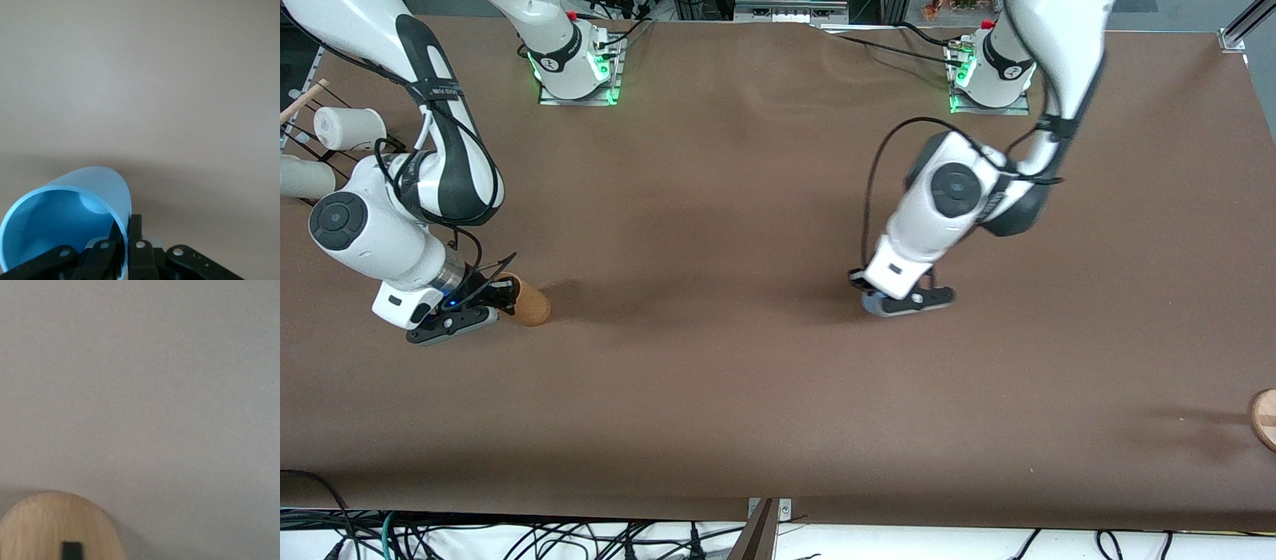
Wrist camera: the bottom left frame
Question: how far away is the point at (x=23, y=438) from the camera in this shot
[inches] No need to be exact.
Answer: roughly 11 in

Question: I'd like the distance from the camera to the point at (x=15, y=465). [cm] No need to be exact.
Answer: roughly 28 cm

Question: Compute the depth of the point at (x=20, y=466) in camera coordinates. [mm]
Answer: roughly 284 mm

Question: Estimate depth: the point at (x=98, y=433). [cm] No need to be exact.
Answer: roughly 29 cm

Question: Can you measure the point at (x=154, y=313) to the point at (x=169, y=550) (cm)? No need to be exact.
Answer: roughly 14 cm

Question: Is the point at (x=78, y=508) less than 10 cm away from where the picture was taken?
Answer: no

